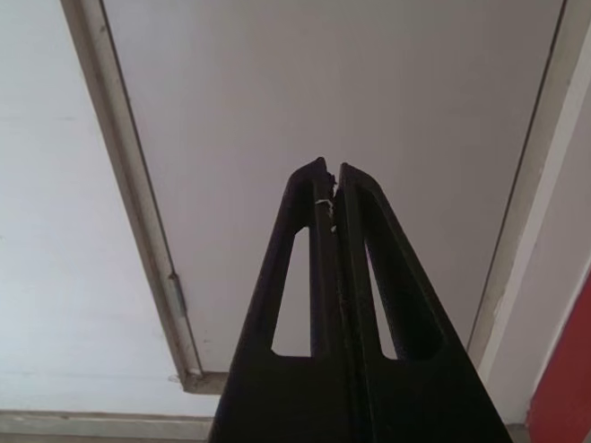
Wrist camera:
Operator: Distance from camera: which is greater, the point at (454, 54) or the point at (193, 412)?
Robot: point at (193, 412)
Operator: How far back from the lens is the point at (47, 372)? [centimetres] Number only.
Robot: 113
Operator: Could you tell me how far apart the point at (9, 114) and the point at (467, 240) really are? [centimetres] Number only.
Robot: 66
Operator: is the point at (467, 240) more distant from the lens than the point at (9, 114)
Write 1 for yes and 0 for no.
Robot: 1
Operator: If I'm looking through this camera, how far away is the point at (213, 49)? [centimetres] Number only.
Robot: 68
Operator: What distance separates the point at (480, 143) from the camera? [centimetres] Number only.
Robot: 76
